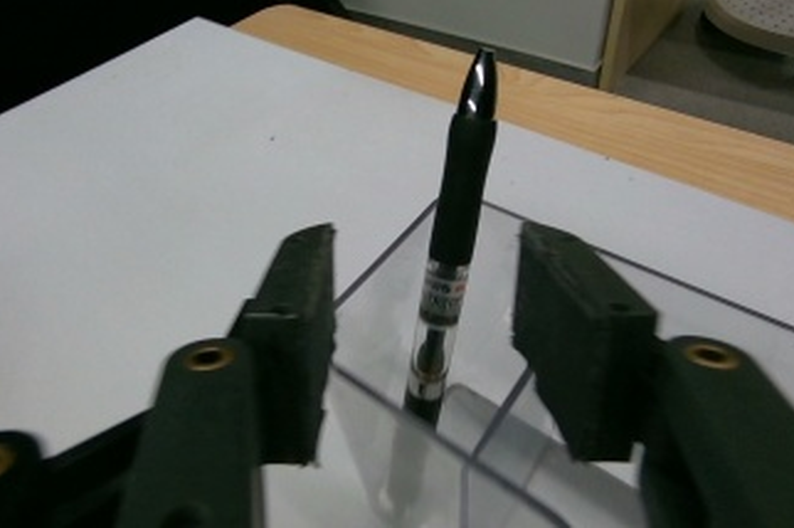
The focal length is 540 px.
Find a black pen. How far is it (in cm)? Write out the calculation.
Location: (472, 132)
Opposite edges: (431, 232), (475, 240)
Size in pixels = √((475 − 431)² + (240 − 232)²) = 45 px
True size ≈ 1.1 cm
Depth = focal length × true size / size in pixels = 540 × 1.1 / 45 = 13.2 cm
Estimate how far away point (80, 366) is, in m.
0.243
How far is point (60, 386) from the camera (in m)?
0.236
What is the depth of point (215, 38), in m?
0.472
